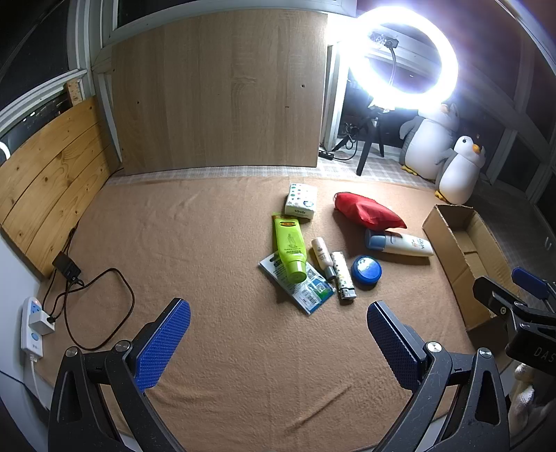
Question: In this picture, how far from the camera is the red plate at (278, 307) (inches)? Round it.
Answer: I can't spot any red plate.

Question: Not the pixel distance, the real one: how far is point (353, 207) from point (250, 196) (inches)? Round it.
Answer: ~8 inches

Question: What is the depth value of point (235, 200) (inches)? Round it.
Answer: ~17 inches

Question: Where in the image do you see a packet, and how far from the camera (in inches)?
Answer: (299, 285), 12 inches

